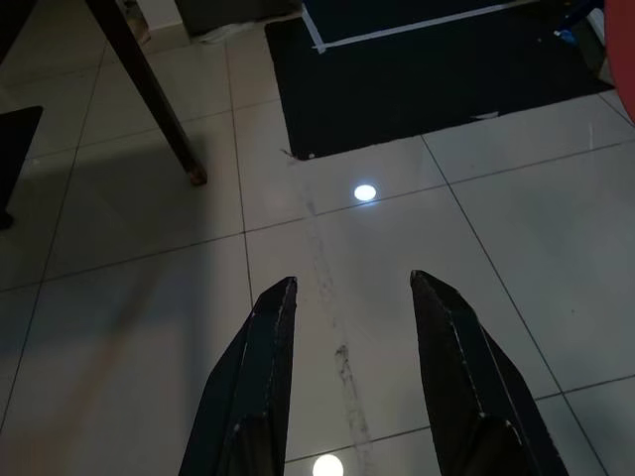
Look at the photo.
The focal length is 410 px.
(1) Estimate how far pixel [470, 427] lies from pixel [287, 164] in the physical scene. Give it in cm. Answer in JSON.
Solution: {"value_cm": 113.4}
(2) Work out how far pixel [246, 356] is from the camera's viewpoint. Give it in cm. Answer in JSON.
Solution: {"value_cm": 7.7}
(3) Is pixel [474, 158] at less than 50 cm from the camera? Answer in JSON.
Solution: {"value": false}
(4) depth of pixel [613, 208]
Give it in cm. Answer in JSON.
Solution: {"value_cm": 93.2}
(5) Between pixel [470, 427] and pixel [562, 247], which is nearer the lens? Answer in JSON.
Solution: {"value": "pixel [470, 427]"}
